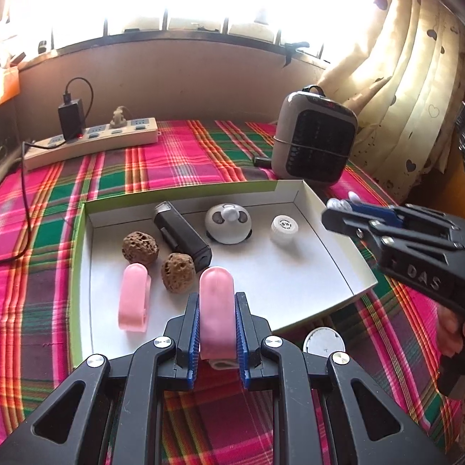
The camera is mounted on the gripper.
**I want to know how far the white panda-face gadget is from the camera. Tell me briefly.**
Its depth is about 19.9 cm.

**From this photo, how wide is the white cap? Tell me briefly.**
Around 2.6 cm across.

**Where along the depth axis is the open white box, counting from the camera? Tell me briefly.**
Around 21.3 cm.

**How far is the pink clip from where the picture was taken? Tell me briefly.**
The pink clip sits about 10.3 cm away.

